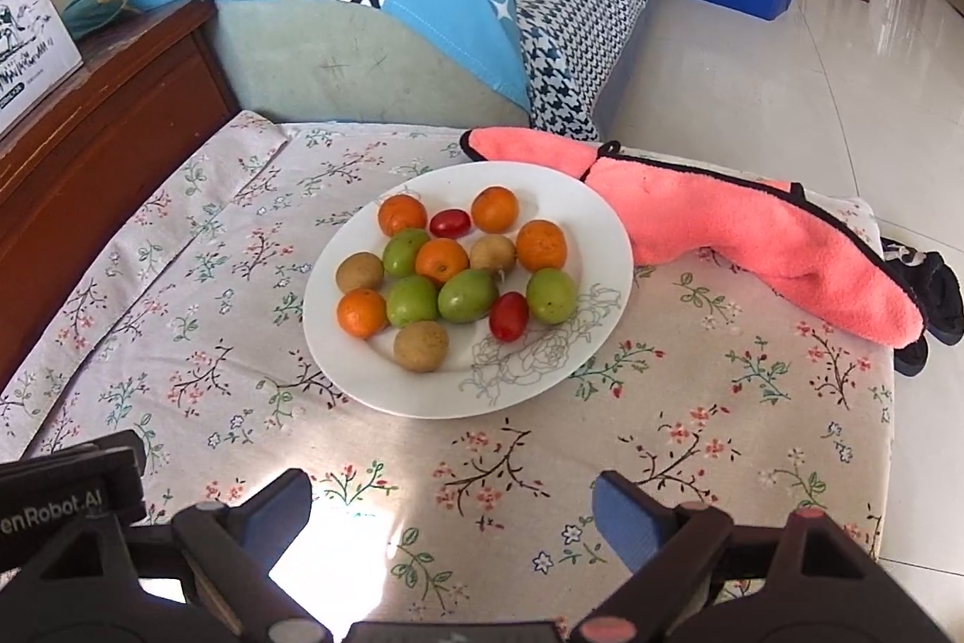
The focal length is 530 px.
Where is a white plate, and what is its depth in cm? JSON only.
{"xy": [484, 374], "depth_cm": 27.8}
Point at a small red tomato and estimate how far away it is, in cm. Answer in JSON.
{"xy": [512, 310], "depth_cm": 28.2}
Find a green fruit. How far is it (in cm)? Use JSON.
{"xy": [468, 294], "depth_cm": 28.9}
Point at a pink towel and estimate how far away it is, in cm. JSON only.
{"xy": [803, 252], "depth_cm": 25.9}
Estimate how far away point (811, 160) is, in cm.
81.3
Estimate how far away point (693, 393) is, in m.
0.262
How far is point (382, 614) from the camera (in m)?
0.228
